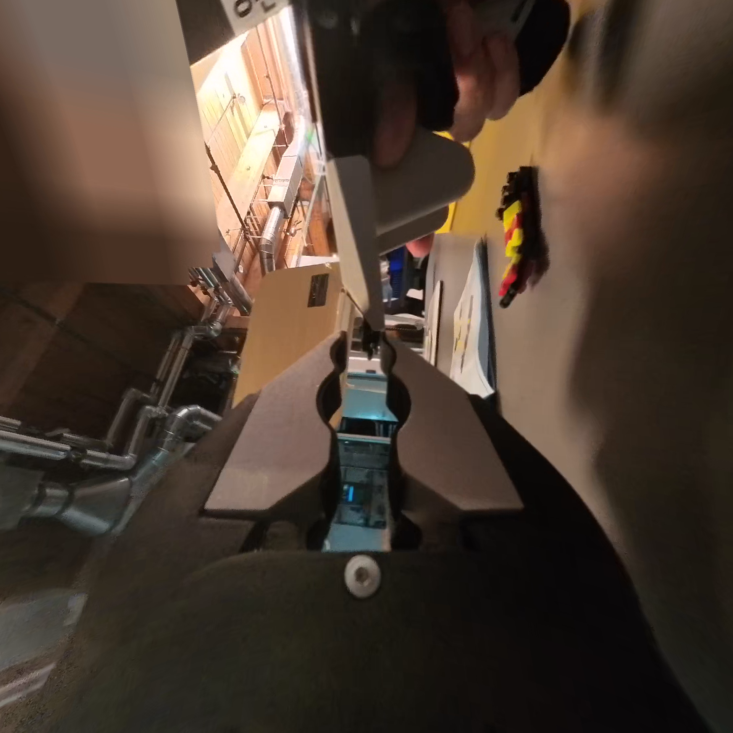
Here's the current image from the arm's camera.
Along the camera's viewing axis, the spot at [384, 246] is 0.158 m out.
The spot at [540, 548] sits 0.058 m from the camera.
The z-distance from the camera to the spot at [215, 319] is 3.185 m.
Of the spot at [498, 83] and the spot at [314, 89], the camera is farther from the spot at [498, 83].
